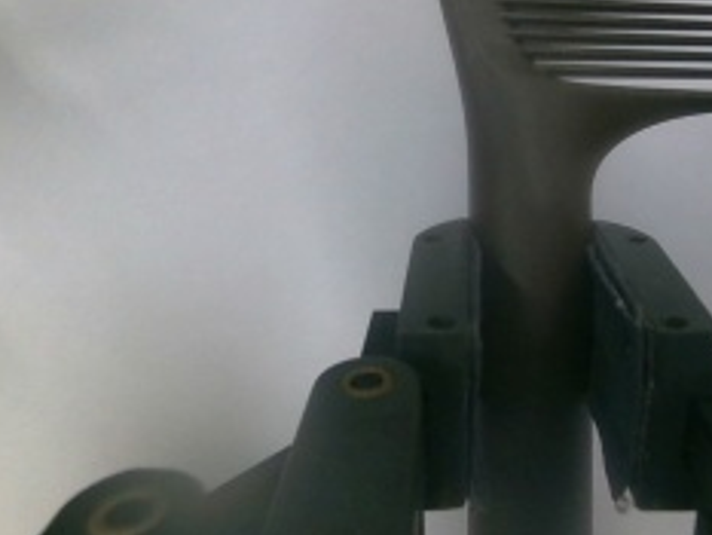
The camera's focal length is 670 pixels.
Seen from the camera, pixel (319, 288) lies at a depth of 7.7 in.
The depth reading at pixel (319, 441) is 2.5 in.
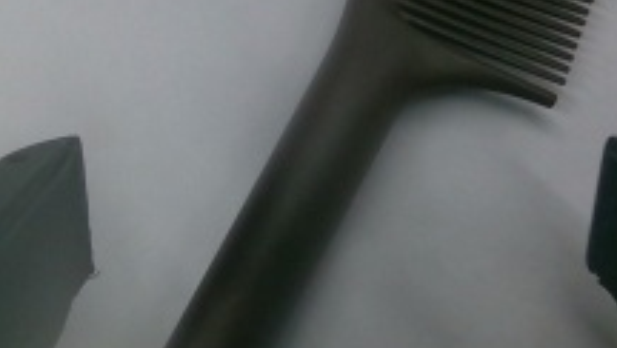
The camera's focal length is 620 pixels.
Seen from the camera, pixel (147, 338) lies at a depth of 5.5 in.
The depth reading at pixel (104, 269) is 5.7 in.
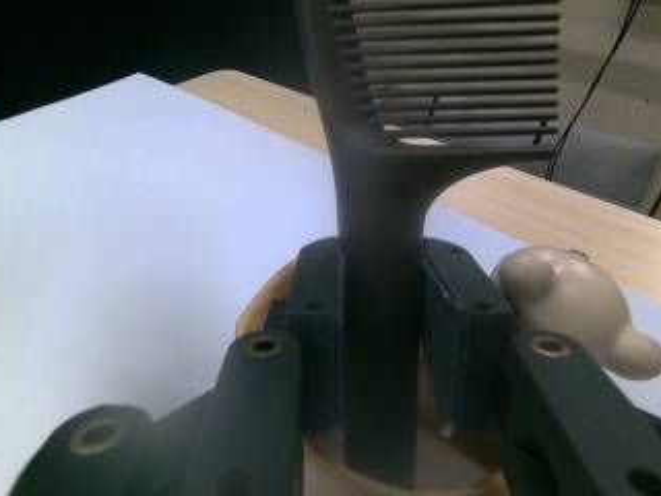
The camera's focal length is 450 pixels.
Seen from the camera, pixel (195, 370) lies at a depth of 7.5 in.
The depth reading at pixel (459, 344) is 2.8 in.
